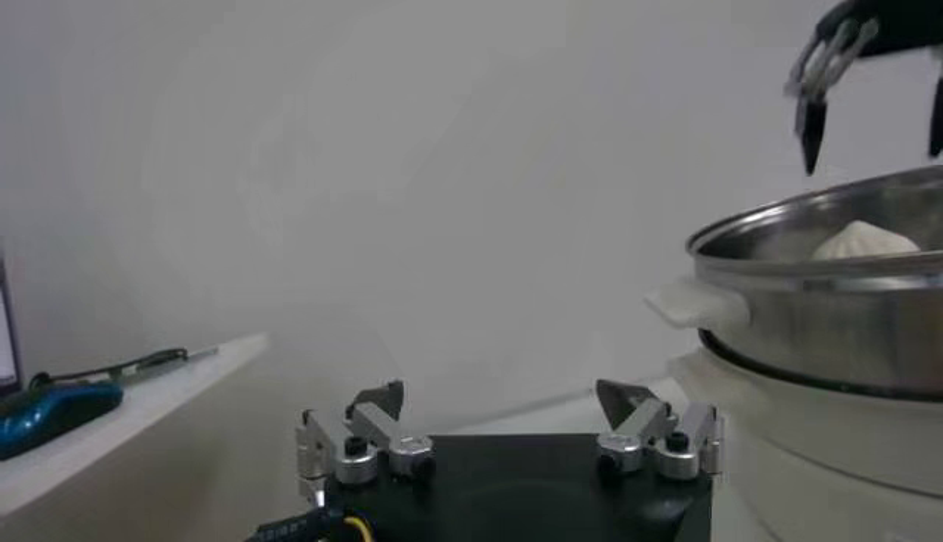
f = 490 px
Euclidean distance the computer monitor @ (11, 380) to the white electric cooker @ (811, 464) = 765mm.
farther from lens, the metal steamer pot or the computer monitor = The computer monitor.
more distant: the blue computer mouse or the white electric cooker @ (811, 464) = The blue computer mouse.
